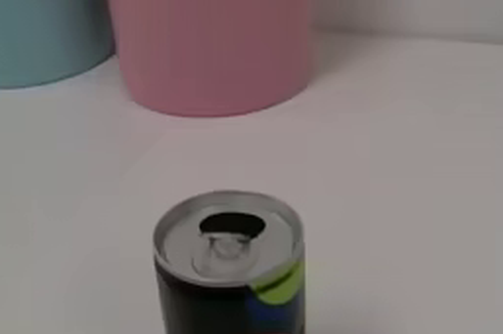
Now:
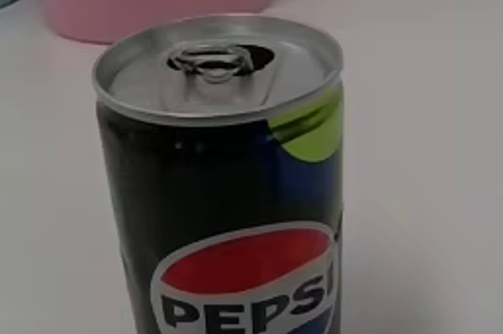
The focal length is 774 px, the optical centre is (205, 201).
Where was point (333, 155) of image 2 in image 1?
[296, 294]
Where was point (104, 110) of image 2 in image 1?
[158, 263]
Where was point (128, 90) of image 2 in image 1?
[172, 250]
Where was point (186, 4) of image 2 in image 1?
[239, 88]
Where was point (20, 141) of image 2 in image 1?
[101, 204]
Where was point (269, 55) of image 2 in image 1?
[261, 225]
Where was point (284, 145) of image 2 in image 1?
[262, 295]
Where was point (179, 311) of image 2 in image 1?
out of view
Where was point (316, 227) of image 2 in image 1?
out of view
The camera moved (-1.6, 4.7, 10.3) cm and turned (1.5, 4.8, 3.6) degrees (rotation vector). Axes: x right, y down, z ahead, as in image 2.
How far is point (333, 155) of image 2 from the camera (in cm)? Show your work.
In image 1: (296, 294)
Lens distortion: small
Without the rotation = (296, 294) rotated by (-1.5, -4.8, -3.6) degrees = (237, 310)
Disparity in y = 310 - 155 = 155 px
Pixels from centre = 310 - 201 = 109 px
Depth = (focal length × move down - pixels from centre × move ahead) / disparity = (774 × 4.7 - 109 × 10.3) / 155 = (3637.8 - 1122.7) / 155 = 2515.1 / 155 = 16.2 cm
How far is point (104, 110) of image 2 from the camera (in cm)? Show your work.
In image 1: (158, 263)
Lens distortion: small
Without the rotation = (158, 263) rotated by (-1.5, -4.8, -3.6) degrees = (97, 289)
Disparity in y = 289 - 110 = 179 px
Pixels from centre = 289 - 201 = 88 px
Depth = (focal length × move down - pixels from centre × move ahead) / disparity = (774 × 4.7 - 88 × 10.3) / 179 = (3637.8 - 906.4) / 179 = 2731.4 / 179 = 15.3 cm
